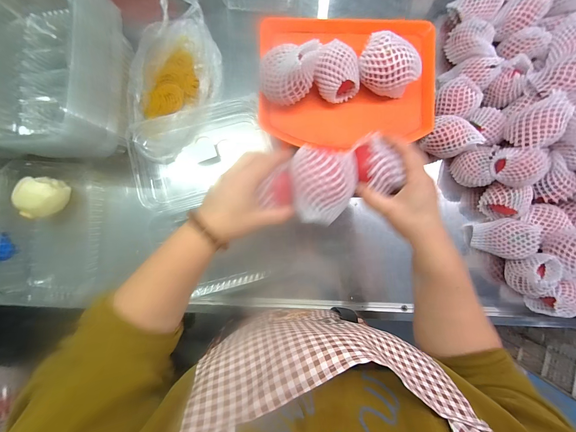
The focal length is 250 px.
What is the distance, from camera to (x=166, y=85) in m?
0.516

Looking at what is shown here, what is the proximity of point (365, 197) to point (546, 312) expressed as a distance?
47.8 cm

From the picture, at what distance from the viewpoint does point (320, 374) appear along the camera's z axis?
0.187 meters

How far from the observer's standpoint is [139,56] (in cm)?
50.0

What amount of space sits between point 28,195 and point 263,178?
482 millimetres

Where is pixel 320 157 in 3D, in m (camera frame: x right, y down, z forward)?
(0.038, -0.068, 0.293)

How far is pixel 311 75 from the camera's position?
375mm

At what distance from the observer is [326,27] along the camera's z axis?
0.429 metres

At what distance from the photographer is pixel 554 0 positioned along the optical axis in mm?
462

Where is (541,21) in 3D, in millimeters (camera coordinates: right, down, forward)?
(495, -380, 491)

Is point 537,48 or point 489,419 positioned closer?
point 489,419

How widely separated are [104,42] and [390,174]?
0.513 meters

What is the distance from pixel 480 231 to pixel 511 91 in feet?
0.899

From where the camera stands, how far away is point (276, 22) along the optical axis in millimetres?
417

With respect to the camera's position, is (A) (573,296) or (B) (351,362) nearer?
(B) (351,362)

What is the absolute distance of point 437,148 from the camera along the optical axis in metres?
0.491

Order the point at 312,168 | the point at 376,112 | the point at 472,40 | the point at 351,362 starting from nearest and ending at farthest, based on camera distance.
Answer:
the point at 351,362, the point at 312,168, the point at 376,112, the point at 472,40

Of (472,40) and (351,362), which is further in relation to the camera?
(472,40)

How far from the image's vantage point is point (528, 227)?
47.2 cm

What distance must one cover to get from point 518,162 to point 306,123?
372 millimetres

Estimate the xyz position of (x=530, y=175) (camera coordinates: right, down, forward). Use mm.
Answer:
(415, -69, 431)

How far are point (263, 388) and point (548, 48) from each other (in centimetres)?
70.8

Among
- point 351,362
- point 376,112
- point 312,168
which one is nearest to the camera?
point 351,362
